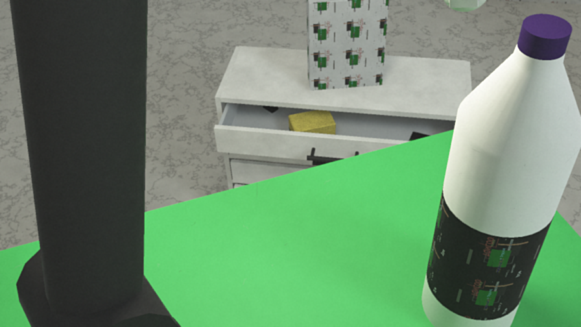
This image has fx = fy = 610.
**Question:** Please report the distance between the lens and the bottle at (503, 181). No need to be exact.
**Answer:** The camera is 43 cm from the bottle at (503, 181).

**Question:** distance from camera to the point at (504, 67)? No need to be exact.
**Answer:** Somewhere near 41 cm.

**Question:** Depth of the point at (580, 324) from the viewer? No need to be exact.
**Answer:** Around 58 cm.

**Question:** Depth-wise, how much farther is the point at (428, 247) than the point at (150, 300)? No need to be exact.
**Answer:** It's 20 cm farther away.

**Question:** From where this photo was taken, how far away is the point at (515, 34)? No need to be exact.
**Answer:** Estimated at 236 cm.

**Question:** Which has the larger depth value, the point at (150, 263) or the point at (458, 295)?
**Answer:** I think the point at (150, 263).

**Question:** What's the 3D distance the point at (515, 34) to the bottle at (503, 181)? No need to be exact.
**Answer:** Roughly 212 cm in a straight line.

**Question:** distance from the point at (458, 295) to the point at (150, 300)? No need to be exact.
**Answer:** Approximately 26 cm.

